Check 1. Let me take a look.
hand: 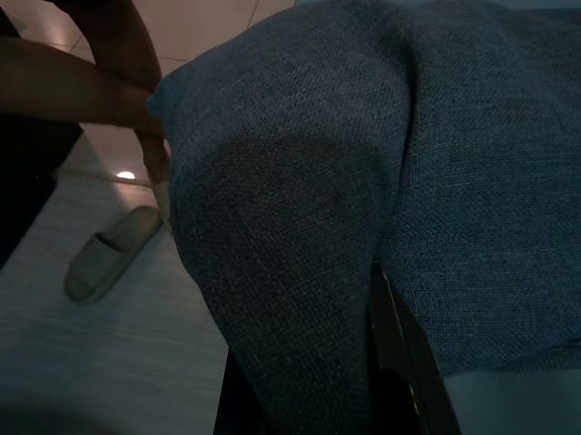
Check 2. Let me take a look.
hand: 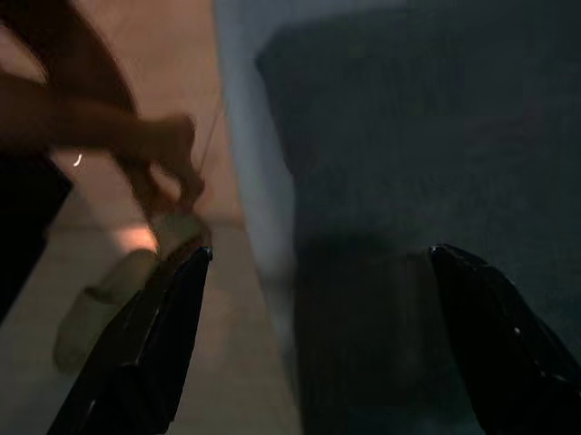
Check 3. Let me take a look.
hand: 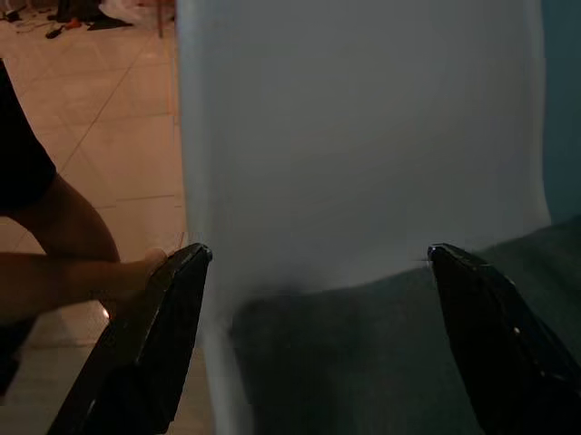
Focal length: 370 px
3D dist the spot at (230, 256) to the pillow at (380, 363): 0.155 m
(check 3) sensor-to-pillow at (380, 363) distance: 0.307 m
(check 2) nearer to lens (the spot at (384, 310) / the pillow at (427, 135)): The spot at (384, 310)
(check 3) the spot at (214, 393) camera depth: 0.334 m
